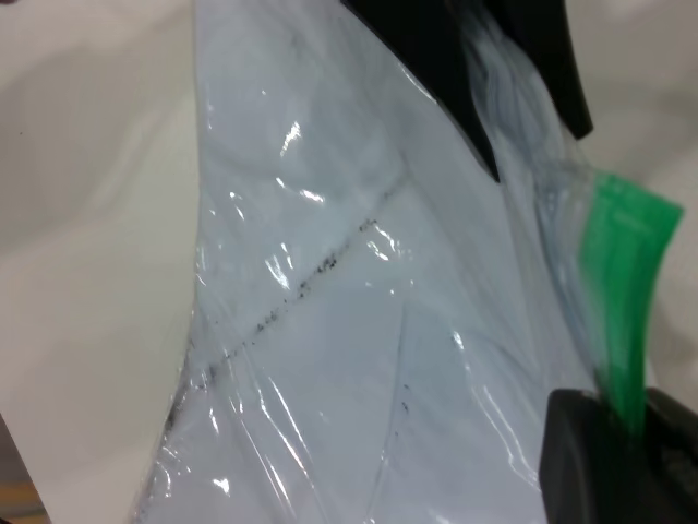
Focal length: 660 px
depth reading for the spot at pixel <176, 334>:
30.8 cm
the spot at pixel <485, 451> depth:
24.7 cm
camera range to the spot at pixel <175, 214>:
31.9 cm
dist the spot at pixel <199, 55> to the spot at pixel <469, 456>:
22.7 cm
